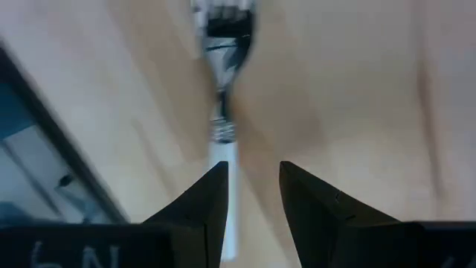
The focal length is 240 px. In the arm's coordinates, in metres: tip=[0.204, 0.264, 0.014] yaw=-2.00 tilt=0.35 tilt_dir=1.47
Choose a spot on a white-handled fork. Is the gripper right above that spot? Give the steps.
White-handled fork: at (224, 141)
Spot straight below the gripper: (267, 158)
Gap right in the image ≈ -0.021 m
Gap up in the image ≈ 0.008 m
Image right, in the arm's axes = (cos(yaw), sin(yaw)) = (cos(-2.00), sin(-2.00)) = (-0.416, -0.909)
Image up, in the arm's axes = (-sin(yaw), cos(yaw)) = (0.909, -0.416)
Move = gap right · image right + gap up · image up = -0.021 · (-0.416, -0.909) + 0.008 · (0.909, -0.416) = (0.016, 0.016) m
Goal = tip + move = (0.204, 0.264) + (0.016, 0.016) = (0.220, 0.280) m
Distance to move = √(0.016² + 0.016²) = 0.023 m
Lined up (within 0.02 m)? 0.023 ≥ 0.02, so no
